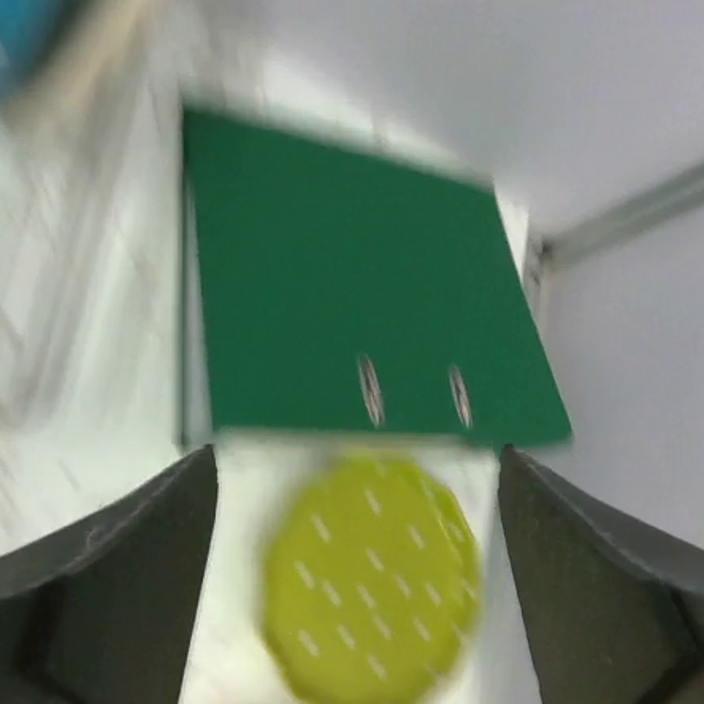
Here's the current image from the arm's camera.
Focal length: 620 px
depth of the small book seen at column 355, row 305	0.470 m
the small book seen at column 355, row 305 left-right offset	0.003 m left
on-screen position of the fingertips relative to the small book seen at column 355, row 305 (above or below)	below
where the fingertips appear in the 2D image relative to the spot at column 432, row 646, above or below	above
